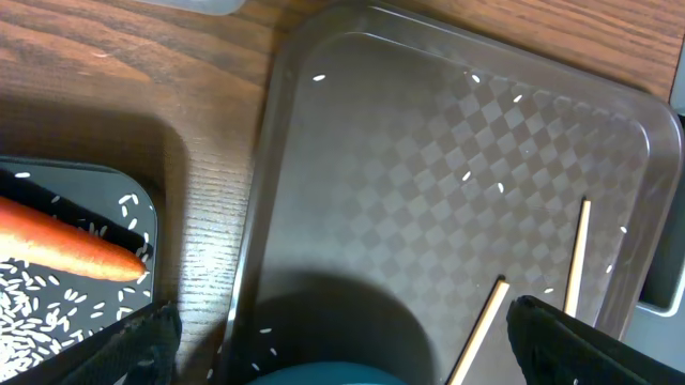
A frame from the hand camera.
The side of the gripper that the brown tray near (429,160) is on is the right.
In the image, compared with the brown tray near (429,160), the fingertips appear lower.
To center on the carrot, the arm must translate left.
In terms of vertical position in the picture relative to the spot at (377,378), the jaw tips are further up.
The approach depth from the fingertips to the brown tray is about 5.5 inches.
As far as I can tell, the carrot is 6.8 inches from the camera.
